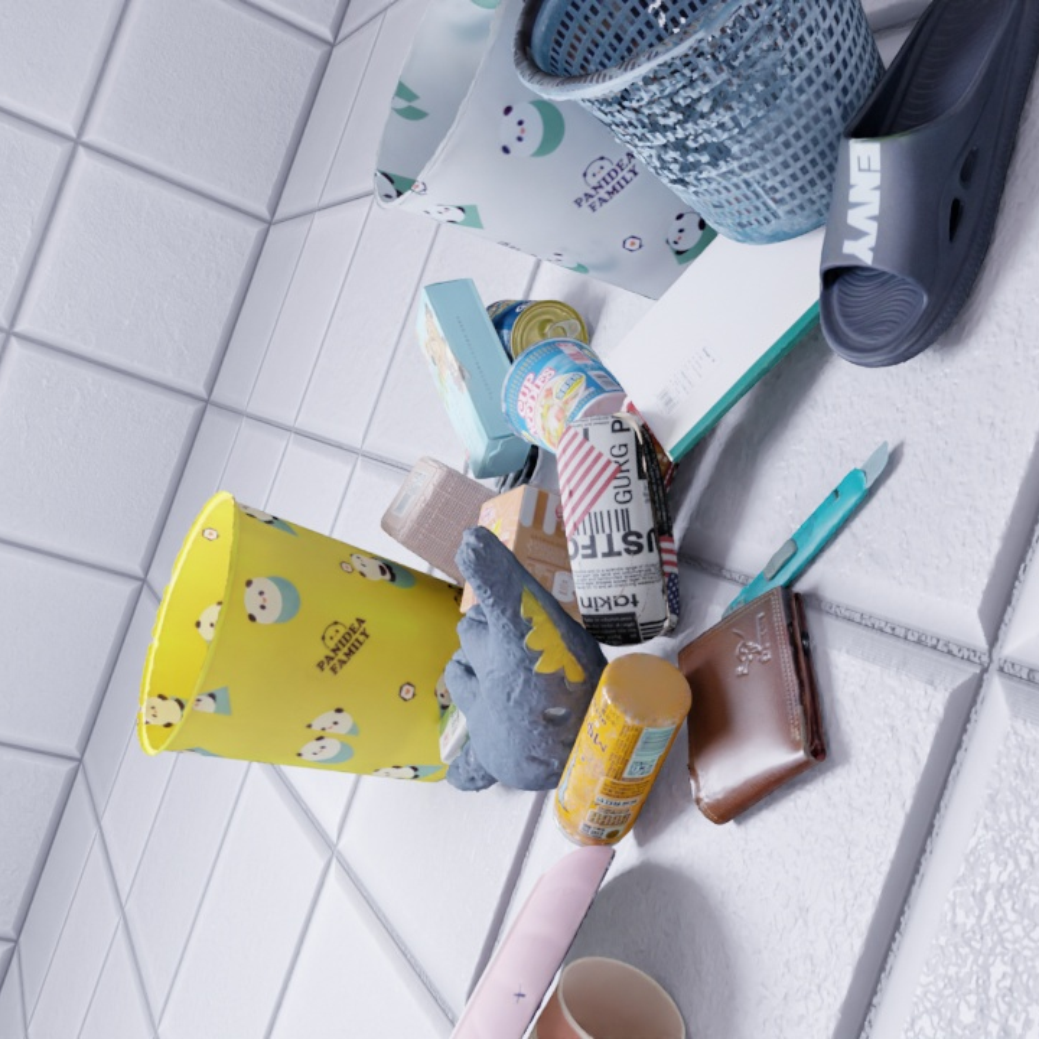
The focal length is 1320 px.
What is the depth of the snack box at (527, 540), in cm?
104.1
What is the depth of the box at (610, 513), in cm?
93.4
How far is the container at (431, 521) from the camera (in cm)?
116.8
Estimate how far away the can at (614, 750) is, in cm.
85.7
